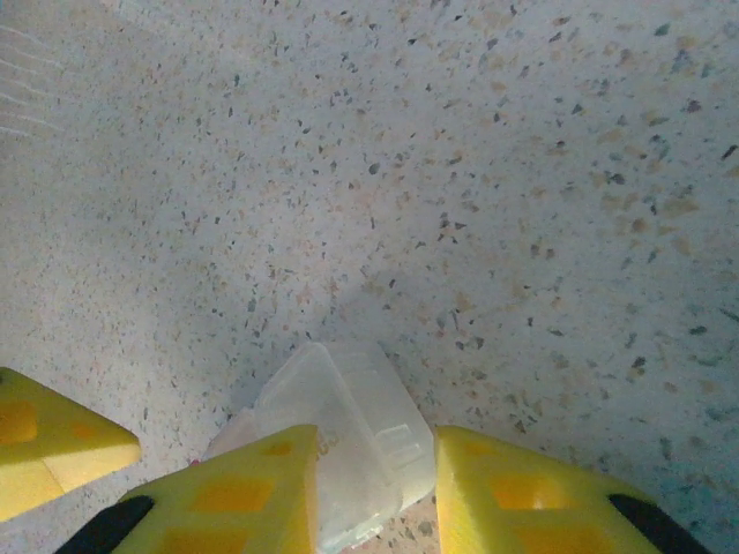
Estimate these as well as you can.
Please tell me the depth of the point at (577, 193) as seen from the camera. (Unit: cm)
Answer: approx. 8.8 cm
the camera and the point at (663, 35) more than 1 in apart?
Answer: yes
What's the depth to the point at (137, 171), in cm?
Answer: approx. 21.4 cm
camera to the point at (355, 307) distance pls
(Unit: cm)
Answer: approx. 12.2 cm
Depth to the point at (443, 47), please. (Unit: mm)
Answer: approx. 110 mm
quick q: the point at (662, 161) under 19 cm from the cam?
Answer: yes
